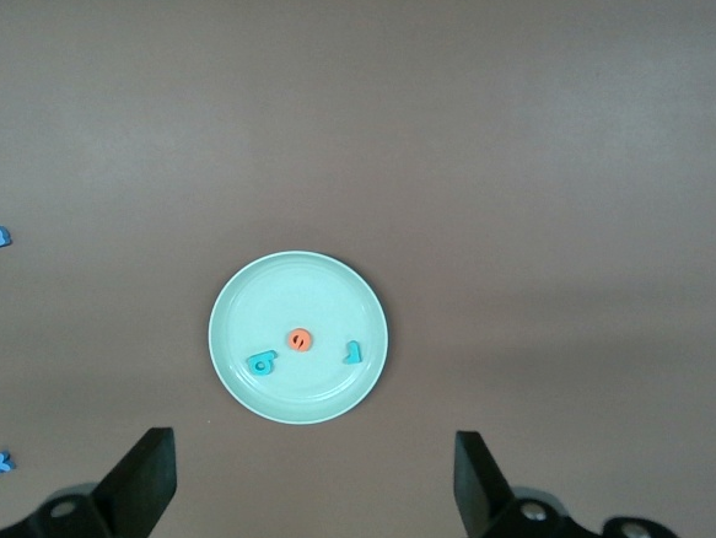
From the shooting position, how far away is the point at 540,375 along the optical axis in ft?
1.82

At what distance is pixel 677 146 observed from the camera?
1.693ft

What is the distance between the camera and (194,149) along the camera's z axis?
0.52m

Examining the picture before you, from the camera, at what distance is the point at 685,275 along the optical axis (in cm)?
53.6

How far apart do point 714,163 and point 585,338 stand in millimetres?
234

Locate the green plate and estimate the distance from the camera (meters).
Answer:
(237, 302), 0.535 meters

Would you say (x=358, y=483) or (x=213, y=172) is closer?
(x=213, y=172)

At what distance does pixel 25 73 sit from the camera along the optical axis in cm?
50.8

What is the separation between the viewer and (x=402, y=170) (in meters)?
0.52

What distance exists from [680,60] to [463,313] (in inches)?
13.89

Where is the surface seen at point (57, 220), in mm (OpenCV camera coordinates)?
(-343, -55, 532)

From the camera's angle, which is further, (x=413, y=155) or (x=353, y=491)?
(x=353, y=491)

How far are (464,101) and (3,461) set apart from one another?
68.9cm

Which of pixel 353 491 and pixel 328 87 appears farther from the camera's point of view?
pixel 353 491

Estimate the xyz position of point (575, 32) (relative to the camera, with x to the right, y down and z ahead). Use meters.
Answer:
(0.229, -0.249, 0.500)

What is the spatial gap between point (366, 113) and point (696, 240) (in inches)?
15.47

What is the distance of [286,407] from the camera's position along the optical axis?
548mm

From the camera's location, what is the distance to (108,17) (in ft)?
1.64
